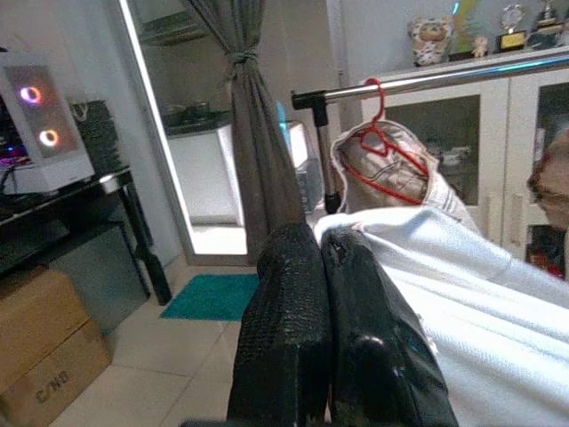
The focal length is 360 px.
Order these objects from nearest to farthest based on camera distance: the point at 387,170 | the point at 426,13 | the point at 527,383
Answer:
the point at 527,383 < the point at 387,170 < the point at 426,13

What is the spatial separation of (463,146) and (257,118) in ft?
2.442

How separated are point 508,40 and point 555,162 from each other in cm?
65.6

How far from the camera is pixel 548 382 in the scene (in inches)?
3.54

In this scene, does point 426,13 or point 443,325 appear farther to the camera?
point 426,13

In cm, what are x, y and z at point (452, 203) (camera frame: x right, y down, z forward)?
(21.3, -1.2, 46.5)

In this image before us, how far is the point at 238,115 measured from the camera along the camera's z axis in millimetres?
1402

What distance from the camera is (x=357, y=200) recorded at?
619mm

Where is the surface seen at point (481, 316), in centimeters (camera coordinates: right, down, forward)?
(5.5, 3.0, 10.2)

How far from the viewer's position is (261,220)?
1.534 m

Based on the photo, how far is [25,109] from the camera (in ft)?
3.780

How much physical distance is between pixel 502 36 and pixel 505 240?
0.610 meters

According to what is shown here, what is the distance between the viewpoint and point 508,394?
91 mm

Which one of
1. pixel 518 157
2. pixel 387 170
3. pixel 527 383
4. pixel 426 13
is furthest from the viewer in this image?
pixel 426 13

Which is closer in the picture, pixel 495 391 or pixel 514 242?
pixel 495 391

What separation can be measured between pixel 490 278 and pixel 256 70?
4.522 ft

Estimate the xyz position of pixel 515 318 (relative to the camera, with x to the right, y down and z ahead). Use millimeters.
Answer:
(66, 30, 104)

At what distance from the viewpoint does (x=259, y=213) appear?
1.519m

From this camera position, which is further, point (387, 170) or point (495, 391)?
point (387, 170)

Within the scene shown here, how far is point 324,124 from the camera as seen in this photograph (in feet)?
1.898

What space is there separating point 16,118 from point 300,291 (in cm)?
141.1

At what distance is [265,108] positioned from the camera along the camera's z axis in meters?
1.366

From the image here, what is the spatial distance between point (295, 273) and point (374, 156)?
54.5 centimetres
